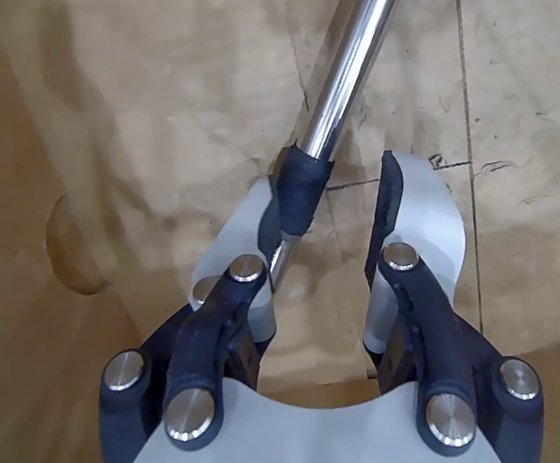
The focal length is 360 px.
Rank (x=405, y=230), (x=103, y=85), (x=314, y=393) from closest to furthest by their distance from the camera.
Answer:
(x=405, y=230), (x=103, y=85), (x=314, y=393)

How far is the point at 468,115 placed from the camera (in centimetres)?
12.3

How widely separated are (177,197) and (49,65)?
7.1 cm

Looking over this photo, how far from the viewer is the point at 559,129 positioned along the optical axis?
11.8cm

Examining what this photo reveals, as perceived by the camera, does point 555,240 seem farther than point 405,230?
Yes

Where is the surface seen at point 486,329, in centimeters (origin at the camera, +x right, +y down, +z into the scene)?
(10.1, 5.1, 17.1)

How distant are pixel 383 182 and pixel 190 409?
81 mm

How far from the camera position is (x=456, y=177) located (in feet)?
0.448

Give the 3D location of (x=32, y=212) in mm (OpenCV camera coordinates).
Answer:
(-105, -9, 161)

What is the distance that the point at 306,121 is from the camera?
0.407ft

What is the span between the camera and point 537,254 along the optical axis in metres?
0.146

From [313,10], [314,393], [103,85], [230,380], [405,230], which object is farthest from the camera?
[314,393]

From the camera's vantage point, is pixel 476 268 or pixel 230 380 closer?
pixel 230 380

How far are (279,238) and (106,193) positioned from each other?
9.3 centimetres

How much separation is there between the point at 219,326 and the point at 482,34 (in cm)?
12.7

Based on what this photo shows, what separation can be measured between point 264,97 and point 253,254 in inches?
2.71

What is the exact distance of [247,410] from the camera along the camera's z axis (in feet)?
0.218

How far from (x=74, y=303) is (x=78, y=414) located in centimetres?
4.5

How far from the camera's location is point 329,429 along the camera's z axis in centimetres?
6.2

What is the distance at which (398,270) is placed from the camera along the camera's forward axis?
0.271 ft

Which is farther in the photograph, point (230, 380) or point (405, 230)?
point (405, 230)

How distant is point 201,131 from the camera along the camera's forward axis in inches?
5.70

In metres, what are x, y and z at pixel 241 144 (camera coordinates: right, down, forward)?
(-0.018, -0.036, 0.145)
